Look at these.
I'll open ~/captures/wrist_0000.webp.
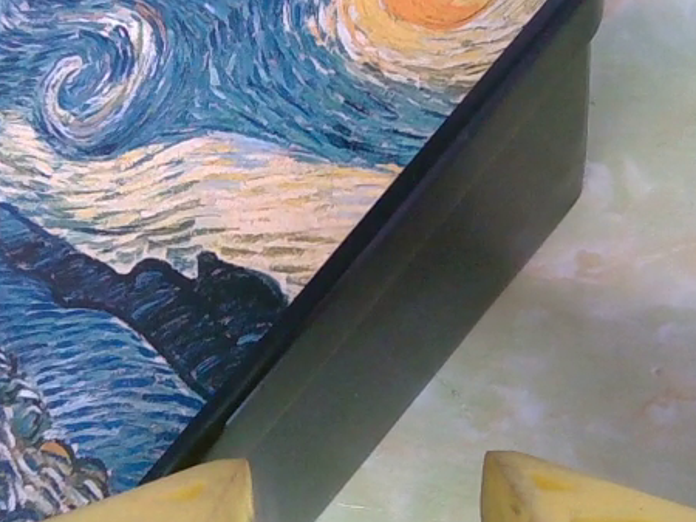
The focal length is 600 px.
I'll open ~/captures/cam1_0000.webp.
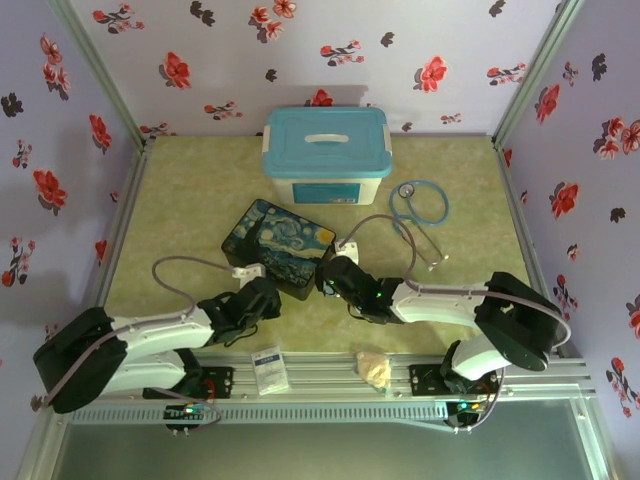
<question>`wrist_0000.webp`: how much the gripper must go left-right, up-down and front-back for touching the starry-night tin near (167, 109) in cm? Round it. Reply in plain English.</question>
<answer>4 centimeters left, 5 centimeters up and 5 centimeters forward from the fingertips.</answer>
